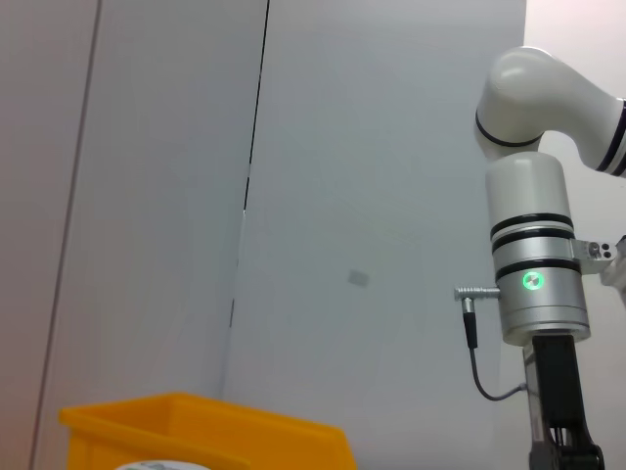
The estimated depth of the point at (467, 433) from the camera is 80.8 centimeters.
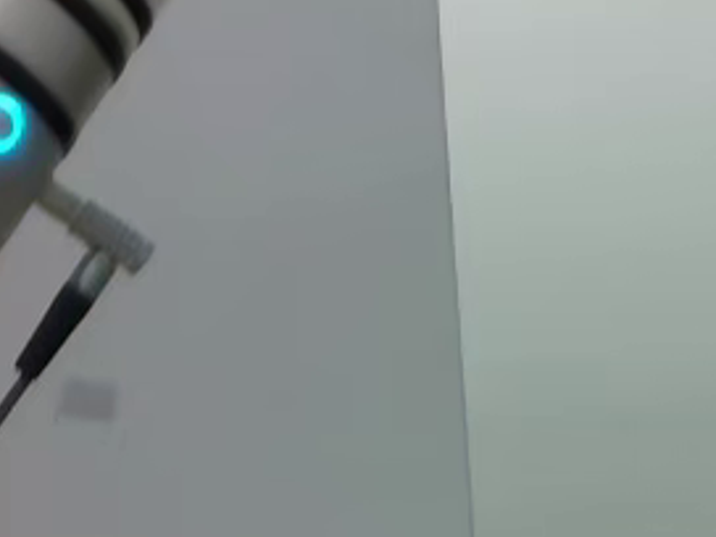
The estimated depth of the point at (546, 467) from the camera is 267.2 centimeters.
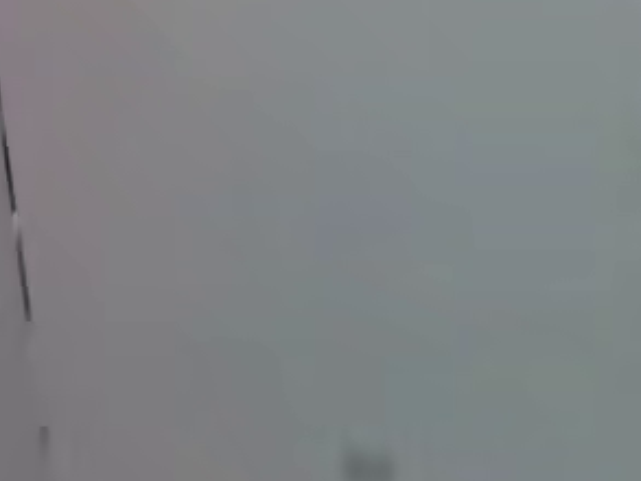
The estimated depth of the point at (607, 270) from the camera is 76.6 centimeters.
